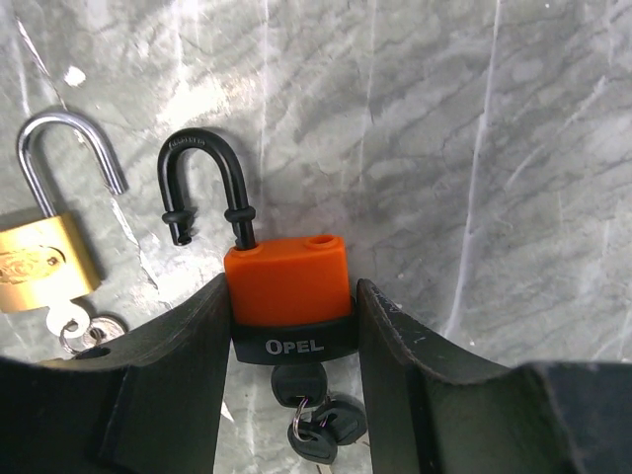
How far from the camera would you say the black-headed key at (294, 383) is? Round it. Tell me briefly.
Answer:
I'd estimate 0.15 metres.
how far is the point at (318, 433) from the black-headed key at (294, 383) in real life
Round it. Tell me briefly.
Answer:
0.03 metres or so.
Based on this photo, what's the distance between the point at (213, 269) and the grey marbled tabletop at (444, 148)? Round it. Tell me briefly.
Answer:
Somewhere around 0.10 metres.
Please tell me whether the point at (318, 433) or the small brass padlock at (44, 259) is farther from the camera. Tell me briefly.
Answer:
The point at (318, 433).
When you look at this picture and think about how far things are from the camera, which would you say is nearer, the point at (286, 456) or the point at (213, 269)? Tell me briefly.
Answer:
The closer one is the point at (213, 269).
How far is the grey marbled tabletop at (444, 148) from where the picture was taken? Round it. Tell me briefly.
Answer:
It's roughly 0.14 metres from the lens.
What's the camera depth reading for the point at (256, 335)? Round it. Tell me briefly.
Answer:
Its depth is about 0.13 metres.
